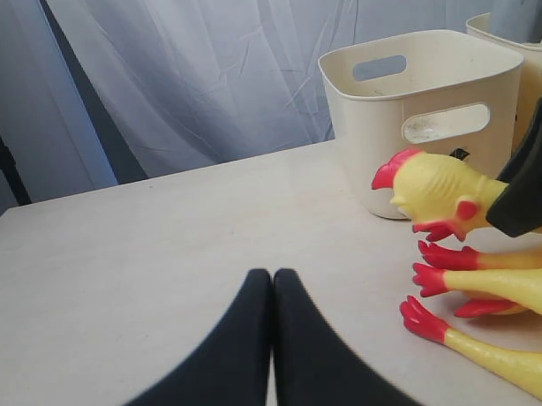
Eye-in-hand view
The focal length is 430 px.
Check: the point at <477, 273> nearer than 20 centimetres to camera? no
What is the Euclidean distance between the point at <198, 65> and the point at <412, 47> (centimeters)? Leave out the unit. 39.0
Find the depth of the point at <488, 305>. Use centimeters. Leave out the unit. 31.2
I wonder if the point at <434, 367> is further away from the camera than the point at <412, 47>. no
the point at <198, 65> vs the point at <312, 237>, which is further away point at <198, 65>
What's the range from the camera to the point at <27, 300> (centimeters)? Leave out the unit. 48.7
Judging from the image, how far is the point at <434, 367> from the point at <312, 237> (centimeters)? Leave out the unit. 19.3
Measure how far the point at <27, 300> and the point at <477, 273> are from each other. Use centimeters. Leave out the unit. 45.1
